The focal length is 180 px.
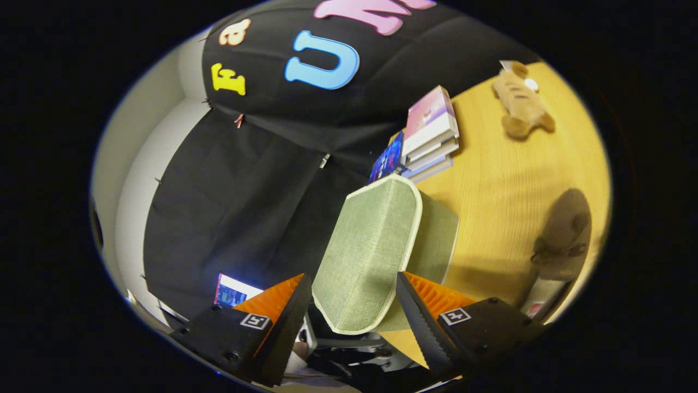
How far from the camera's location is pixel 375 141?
0.965 metres

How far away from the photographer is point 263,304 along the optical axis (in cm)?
8.2

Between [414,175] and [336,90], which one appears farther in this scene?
[336,90]

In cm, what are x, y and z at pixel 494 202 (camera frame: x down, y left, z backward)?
(-0.2, -24.0, -24.2)

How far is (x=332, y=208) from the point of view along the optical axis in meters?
1.094

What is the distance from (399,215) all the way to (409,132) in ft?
1.063

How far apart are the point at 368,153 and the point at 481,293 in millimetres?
1040

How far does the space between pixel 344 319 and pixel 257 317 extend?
16.8 centimetres

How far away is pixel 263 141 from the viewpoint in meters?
1.021

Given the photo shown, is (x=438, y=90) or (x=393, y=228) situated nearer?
(x=393, y=228)

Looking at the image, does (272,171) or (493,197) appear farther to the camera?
(272,171)

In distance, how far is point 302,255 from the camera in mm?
1008

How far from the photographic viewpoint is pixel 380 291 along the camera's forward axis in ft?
0.676

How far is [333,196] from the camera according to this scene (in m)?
1.106

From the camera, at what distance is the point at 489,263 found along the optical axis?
0.204 metres

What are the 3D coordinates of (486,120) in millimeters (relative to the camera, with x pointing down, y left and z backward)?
(-227, -313, -298)

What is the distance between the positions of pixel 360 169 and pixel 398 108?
1.812 ft
